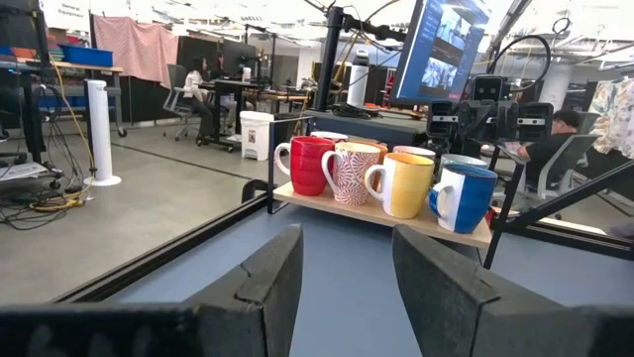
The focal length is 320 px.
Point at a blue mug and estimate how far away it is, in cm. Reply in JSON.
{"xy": [461, 194], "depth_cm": 50.3}
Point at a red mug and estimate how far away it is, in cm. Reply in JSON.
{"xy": [307, 148], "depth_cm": 59.0}
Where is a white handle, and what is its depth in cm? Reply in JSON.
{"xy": [284, 147], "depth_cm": 63.6}
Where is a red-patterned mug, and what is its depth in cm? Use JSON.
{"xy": [358, 155], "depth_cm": 56.5}
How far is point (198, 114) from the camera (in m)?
5.02
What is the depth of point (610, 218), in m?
3.35
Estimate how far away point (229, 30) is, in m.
5.38
